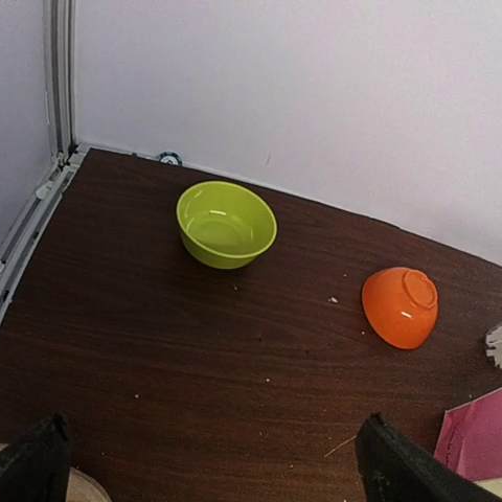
**Question:** How wide must the gripper open to fit around the green bowl at (227, 222)?
A. 78 mm
B. 111 mm
C. 55 mm
**Answer:** B.

**Question:** Say the depth of the orange bowl at (400, 297).
A. 589 mm
B. 382 mm
**Answer:** B.

